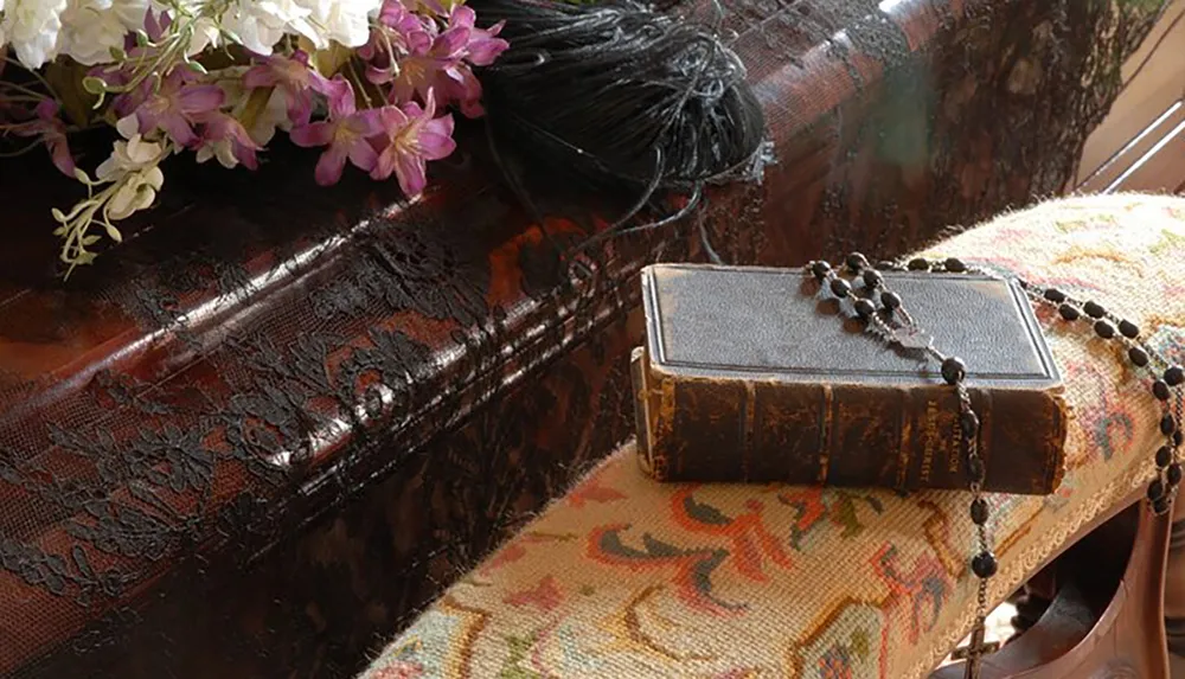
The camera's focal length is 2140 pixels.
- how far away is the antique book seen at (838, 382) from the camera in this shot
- I'd estimate 75.9 cm.
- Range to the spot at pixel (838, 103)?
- Depth: 114.5 cm.
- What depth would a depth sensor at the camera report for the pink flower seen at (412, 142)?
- Maybe 95.3 cm.
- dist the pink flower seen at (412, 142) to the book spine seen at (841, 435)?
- It comes to 28.1 cm.
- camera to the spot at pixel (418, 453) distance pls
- Roughly 93.1 cm from the viewpoint.
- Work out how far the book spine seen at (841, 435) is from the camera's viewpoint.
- Roughly 76.4 cm.
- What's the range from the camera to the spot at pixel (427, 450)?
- Approximately 93.6 cm.
